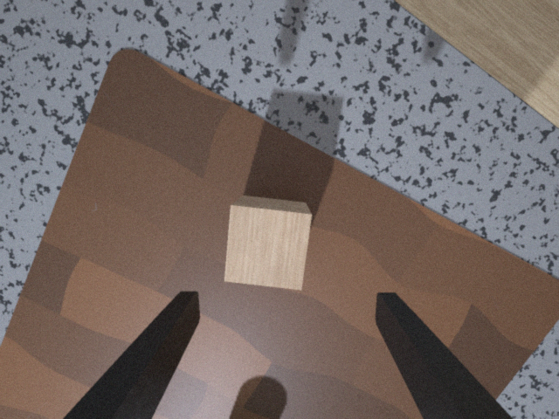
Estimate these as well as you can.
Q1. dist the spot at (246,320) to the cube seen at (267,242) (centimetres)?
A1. 8.7

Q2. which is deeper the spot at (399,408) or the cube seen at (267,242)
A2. spot at (399,408)

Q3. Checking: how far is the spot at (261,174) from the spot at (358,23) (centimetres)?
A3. 11.1

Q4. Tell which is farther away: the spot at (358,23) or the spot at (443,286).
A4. spot at (443,286)

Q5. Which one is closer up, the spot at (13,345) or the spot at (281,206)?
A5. spot at (281,206)

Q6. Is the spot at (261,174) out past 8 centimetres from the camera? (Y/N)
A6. Y

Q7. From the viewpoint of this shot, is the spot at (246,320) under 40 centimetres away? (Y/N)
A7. Y

